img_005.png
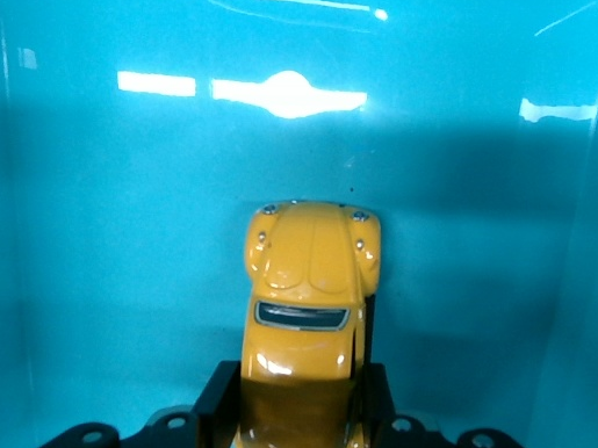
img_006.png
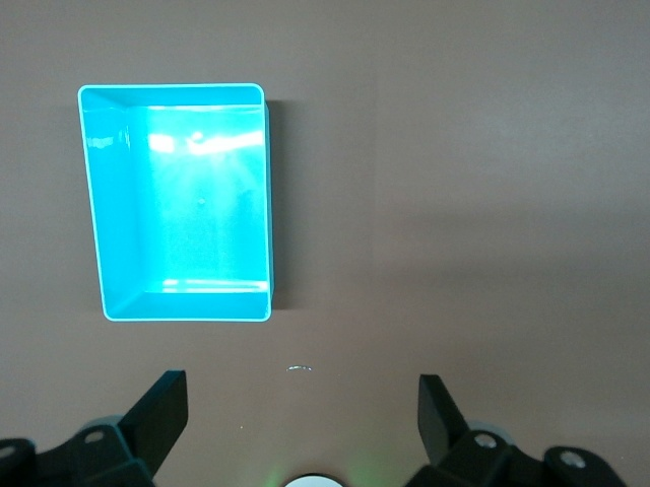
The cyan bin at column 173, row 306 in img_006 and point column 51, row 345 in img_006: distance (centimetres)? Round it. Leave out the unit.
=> 27
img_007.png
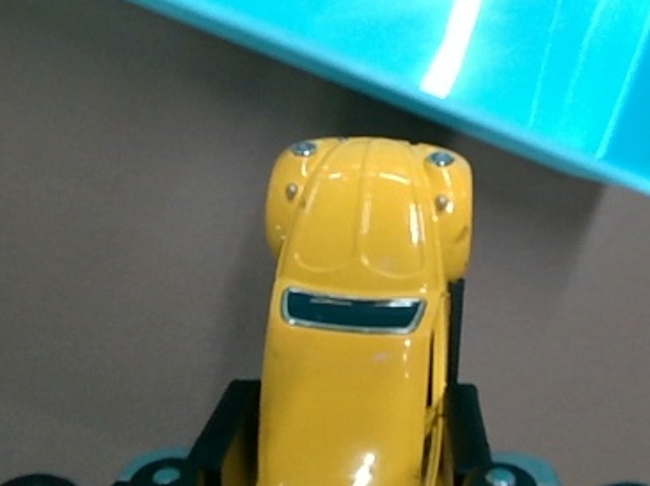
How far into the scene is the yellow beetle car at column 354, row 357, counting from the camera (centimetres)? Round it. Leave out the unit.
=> 14
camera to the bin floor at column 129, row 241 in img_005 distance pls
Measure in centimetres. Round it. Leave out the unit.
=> 19
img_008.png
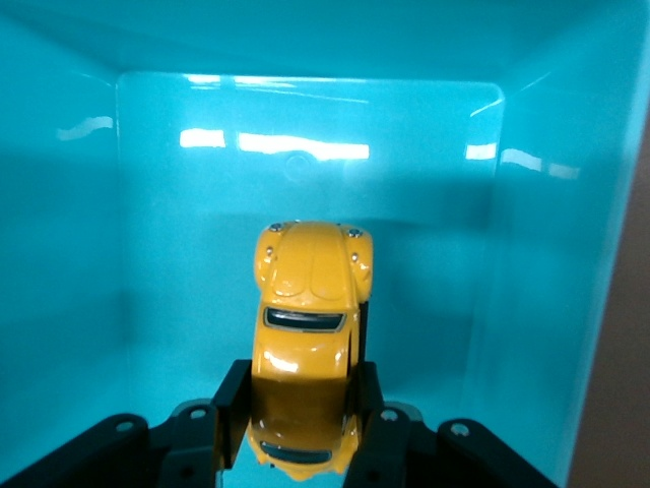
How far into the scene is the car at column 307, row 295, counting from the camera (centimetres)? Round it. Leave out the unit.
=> 14
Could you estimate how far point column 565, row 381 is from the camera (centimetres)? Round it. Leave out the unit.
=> 14
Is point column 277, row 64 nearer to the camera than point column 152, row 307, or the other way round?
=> point column 277, row 64
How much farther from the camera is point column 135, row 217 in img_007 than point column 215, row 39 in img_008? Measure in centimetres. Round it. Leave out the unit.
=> 11
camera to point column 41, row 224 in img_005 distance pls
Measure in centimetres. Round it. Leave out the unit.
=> 19
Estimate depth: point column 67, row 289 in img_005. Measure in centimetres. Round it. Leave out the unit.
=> 19
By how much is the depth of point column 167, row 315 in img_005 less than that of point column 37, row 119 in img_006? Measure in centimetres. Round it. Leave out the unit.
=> 41
